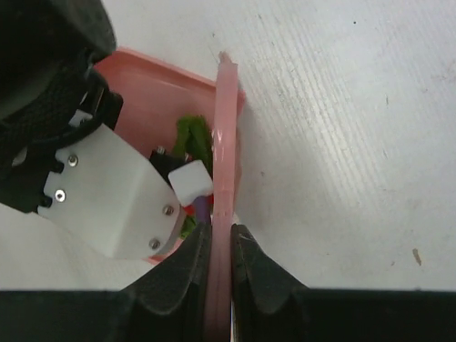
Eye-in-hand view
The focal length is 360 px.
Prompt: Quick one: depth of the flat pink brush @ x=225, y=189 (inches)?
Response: 5 inches

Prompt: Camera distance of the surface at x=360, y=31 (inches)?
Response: 10 inches

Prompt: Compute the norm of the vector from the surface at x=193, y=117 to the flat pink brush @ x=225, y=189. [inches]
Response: 6 inches

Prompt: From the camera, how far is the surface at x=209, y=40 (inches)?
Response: 11 inches

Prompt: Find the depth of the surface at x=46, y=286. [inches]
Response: 12 inches

